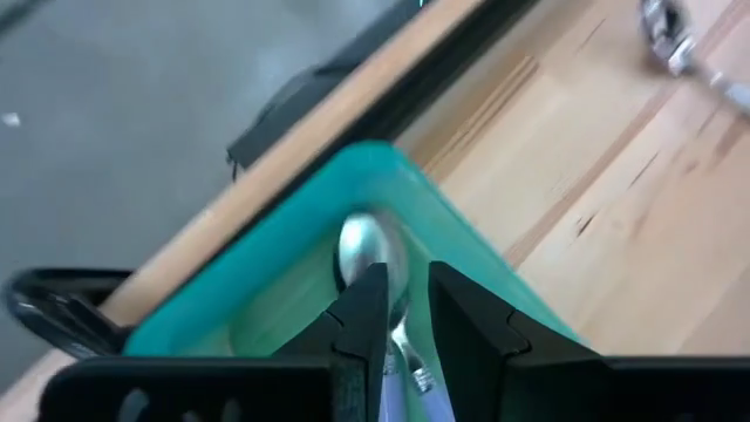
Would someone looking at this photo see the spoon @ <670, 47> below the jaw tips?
no
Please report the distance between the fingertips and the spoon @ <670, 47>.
22.4cm
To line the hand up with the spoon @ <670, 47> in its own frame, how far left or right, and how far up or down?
right 15.9cm and up 7.2cm
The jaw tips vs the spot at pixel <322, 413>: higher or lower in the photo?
higher
